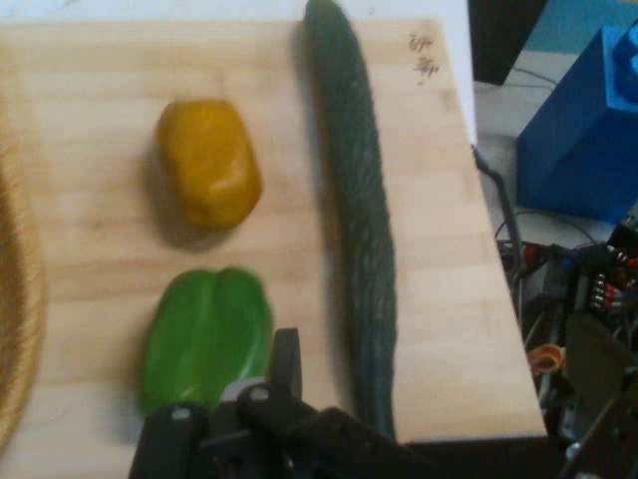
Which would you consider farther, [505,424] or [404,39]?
[404,39]

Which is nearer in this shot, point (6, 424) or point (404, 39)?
point (6, 424)

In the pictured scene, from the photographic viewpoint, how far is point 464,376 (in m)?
0.39

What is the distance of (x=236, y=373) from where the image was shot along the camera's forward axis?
1.046 feet

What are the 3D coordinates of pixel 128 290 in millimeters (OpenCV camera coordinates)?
(-118, 32, 373)

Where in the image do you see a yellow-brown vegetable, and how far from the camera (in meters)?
(209, 162), 0.355 meters

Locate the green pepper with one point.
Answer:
(205, 335)

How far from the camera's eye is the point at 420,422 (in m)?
0.37

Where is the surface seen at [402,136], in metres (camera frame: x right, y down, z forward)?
(0.061, -0.076, 0.446)

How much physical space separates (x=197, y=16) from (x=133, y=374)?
28.2 centimetres

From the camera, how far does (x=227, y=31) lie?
462 mm

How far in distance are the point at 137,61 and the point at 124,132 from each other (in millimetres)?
60

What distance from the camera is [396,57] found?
476 mm

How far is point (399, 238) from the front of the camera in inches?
16.29

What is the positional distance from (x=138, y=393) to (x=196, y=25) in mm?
275

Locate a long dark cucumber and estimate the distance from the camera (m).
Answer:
(356,219), 0.385 m

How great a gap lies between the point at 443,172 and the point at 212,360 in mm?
220

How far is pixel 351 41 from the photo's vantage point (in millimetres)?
429

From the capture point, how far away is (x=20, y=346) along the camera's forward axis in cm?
33.7
